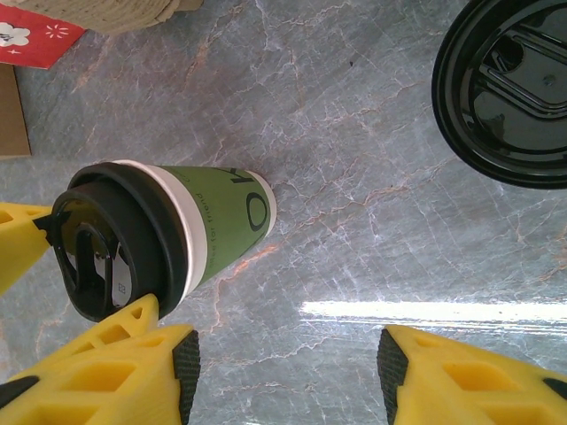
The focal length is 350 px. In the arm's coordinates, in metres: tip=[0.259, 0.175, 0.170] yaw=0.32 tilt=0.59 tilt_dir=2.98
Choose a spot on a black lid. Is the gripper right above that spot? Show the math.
Black lid: at (500, 64)
Going straight down, the gripper lands at: (409, 224)
Error right in the image ≈ 0.043 m
Error up in the image ≈ 0.086 m
Image right, in the arm's axes = (cos(yaw), sin(yaw)) = (cos(0.32), sin(0.32)) = (0.949, 0.315)
Image up, in the arm's axes = (-sin(yaw), cos(yaw)) = (-0.315, 0.949)
Move = error right × image right + error up × image up = 0.043 × (0.949, 0.315) + 0.086 × (-0.315, 0.949) = (0.014, 0.095) m
New position = tip + move = (0.259, 0.175) + (0.014, 0.095) = (0.273, 0.270) m
Distance to move = √(0.014² + 0.095²) = 0.096 m
Lined up (within 0.02 m)? 0.096 ≥ 0.02, so no
